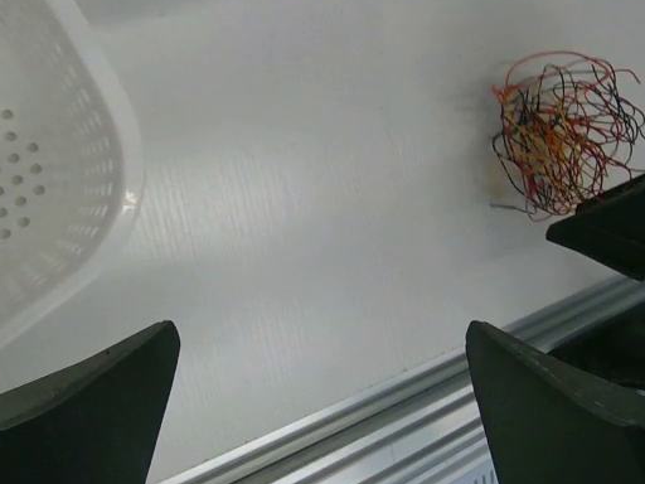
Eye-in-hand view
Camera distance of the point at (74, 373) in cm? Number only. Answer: 9.6
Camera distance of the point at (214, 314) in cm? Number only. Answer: 35.0
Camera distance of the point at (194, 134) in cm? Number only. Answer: 33.9
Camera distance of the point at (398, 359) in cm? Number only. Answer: 42.6
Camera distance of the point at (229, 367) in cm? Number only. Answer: 35.7
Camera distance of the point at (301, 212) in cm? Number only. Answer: 37.7
